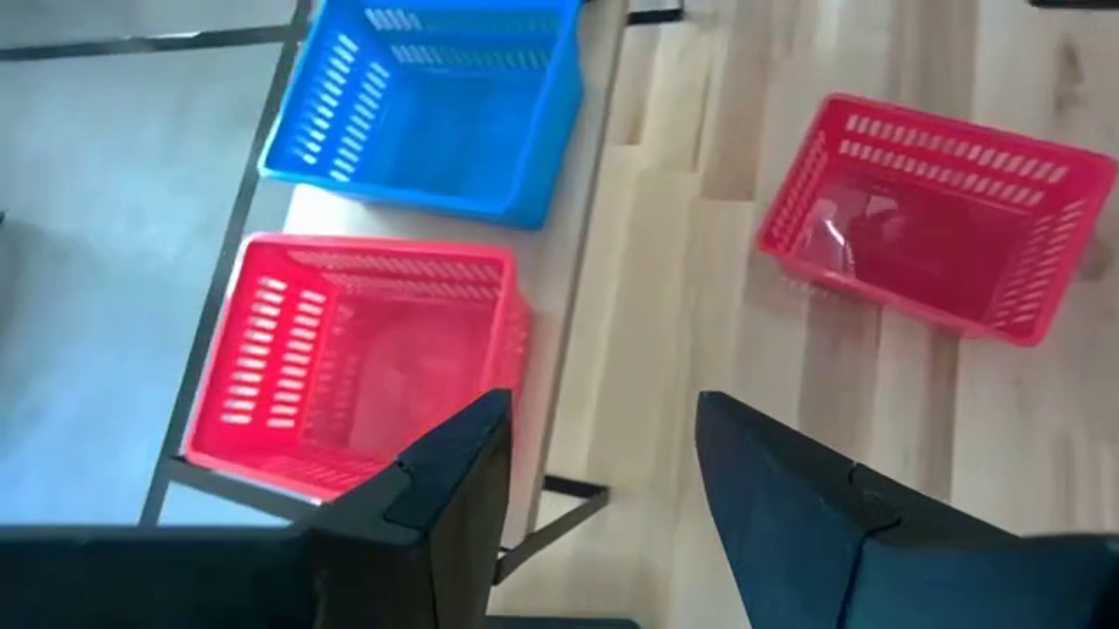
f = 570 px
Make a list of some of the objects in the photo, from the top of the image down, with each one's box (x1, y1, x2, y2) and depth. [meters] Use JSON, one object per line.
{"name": "blue plastic basket", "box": [261, 0, 582, 229], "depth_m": 0.334}
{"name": "red plastic basket", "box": [759, 94, 1116, 346], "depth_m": 0.363}
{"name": "red plastic basket", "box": [185, 236, 532, 500], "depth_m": 0.318}

